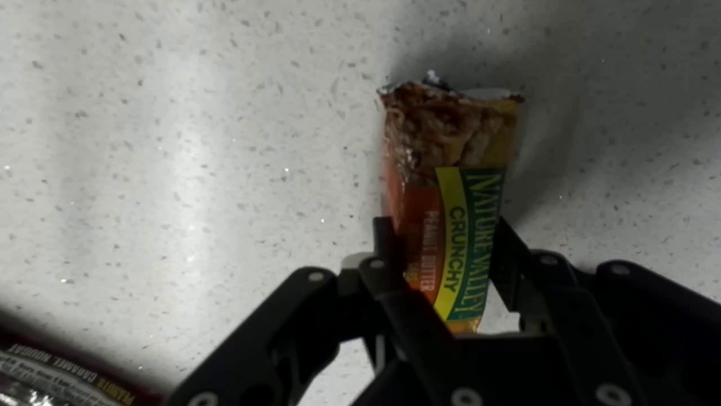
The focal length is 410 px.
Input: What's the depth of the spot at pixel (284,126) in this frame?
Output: The camera is 15.7 cm from the spot at pixel (284,126).
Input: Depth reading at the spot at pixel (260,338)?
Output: Close to 9.4 cm.
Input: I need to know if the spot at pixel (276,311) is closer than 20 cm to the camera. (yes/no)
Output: Yes.
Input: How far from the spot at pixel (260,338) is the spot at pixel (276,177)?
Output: I get 8.4 cm.
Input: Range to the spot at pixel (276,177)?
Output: Roughly 16.6 cm from the viewpoint.
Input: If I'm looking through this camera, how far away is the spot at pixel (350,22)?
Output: About 14.2 cm.
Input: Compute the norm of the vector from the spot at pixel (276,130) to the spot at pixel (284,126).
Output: Estimated: 0.4 cm.
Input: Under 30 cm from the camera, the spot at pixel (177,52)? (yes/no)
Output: Yes.
